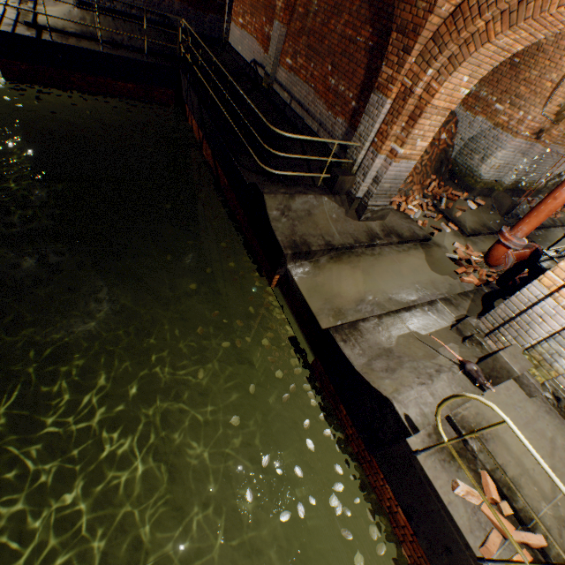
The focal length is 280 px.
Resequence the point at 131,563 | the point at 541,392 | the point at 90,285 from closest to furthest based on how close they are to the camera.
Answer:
the point at 541,392 < the point at 131,563 < the point at 90,285

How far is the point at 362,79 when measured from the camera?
5988 millimetres

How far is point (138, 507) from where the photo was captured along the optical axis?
6227mm

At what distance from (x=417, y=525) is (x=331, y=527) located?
8.47ft

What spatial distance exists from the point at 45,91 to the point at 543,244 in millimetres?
17001

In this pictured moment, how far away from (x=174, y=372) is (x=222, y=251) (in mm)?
3783

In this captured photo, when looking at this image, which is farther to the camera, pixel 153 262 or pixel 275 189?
pixel 153 262

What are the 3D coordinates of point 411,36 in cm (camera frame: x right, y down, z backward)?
(211, -402, -462)

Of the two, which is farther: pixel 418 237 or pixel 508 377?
pixel 418 237

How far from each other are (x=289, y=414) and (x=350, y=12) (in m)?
8.72

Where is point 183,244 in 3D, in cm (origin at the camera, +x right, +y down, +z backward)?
(-381, -144, -1084)

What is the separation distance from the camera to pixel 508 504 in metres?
3.24

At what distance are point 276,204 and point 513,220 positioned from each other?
9.19 m

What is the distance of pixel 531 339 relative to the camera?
13.0 feet

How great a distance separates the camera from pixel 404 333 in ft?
15.4

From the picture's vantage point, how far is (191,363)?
8273 millimetres

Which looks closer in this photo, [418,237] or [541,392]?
[541,392]

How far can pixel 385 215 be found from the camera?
6809 millimetres

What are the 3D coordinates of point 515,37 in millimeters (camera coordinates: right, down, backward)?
(3282, -3457, -3986)

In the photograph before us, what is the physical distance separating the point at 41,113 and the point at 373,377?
1261 cm

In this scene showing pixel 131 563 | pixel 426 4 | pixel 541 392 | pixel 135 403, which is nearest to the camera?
pixel 541 392

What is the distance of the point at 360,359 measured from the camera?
403 cm

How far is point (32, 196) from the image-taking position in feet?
33.8
